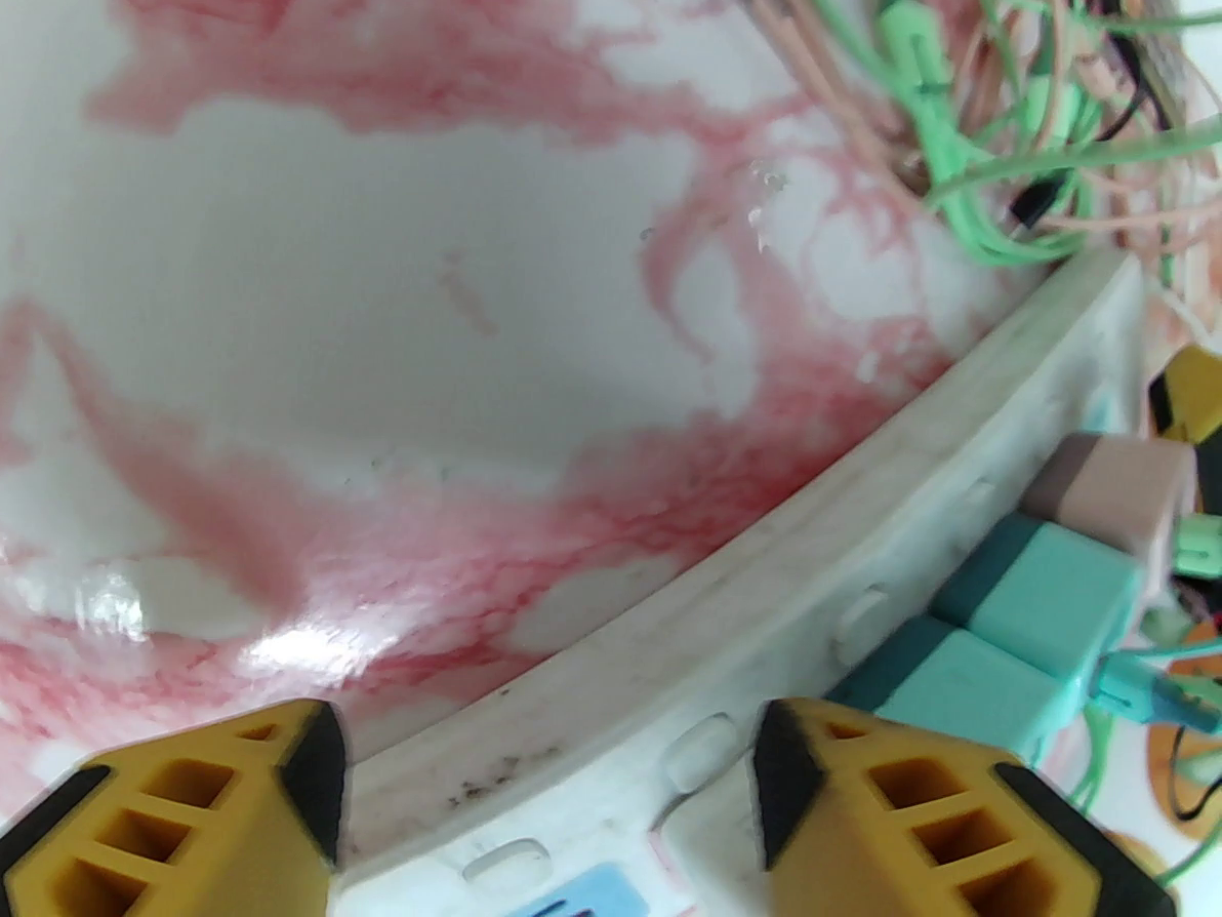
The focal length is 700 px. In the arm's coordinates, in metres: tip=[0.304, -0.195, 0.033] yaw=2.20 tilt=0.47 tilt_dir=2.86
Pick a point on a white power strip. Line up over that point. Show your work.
White power strip: at (527, 805)
Spot straight below the gripper: (443, 617)
Offset right in the picture: about 0.003 m
Offset up in the picture: about -0.022 m
Picture right, in the arm's axes = (cos(yaw), sin(yaw)) = (cos(2.20), sin(2.20)) = (-0.589, 0.808)
Picture up, in the arm's axes = (-sin(yaw), cos(yaw)) = (-0.808, -0.589)
Move = offset right * picture right + offset up * picture up = 0.003 * (-0.589, 0.808) + (-0.022) * (-0.808, -0.589) = (0.016, 0.015) m
Target = tip + move = (0.304, -0.195) + (0.016, 0.015) = (0.320, -0.180) m
Length of the move = sqrt(0.016^2 + 0.015^2) = 0.022 m
Already lined up (within 0.02 m)? 0.022 >= 0.02, so no
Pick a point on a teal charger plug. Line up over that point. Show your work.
Teal charger plug: at (1046, 594)
Spot straight below the gripper: (443, 617)
Offset right in the picture: about 0.119 m
Offset up in the picture: about -0.003 m
Picture right, in the arm's axes = (cos(yaw), sin(yaw)) = (cos(2.20), sin(2.20)) = (-0.589, 0.808)
Picture up, in the arm's axes = (-sin(yaw), cos(yaw)) = (-0.808, -0.589)
Move = offset right * picture right + offset up * picture up = 0.119 * (-0.589, 0.808) + (-0.003) * (-0.808, -0.589) = (-0.068, 0.098) m
Target = tip + move = (0.304, -0.195) + (-0.068, 0.098) = (0.236, -0.097) m
Length of the move = sqrt((-0.068)^2 + 0.098^2) = 0.119 m
Already lined up (within 0.02 m)? 0.119 >= 0.02, so no
